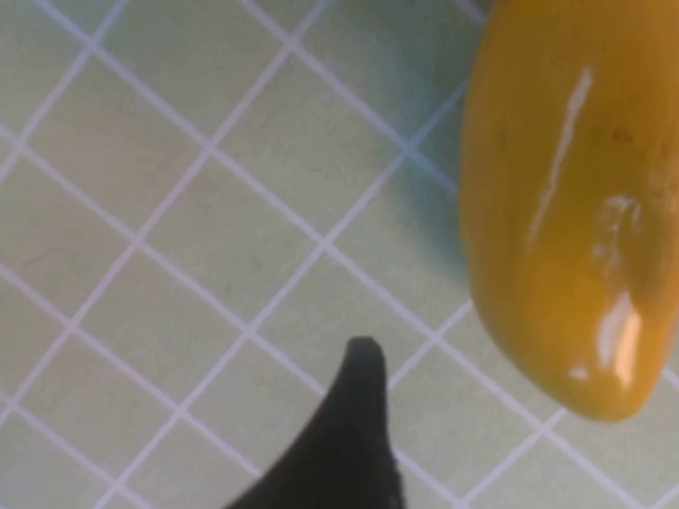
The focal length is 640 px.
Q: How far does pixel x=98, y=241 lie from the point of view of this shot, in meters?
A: Pixel x=98, y=241 appears at a camera distance of 0.231 m.
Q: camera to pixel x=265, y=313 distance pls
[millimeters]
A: In camera coordinates, pixel x=265, y=313 has a depth of 231 mm.
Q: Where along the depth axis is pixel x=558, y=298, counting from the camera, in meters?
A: Seen from the camera, pixel x=558, y=298 lies at a depth of 0.157 m.
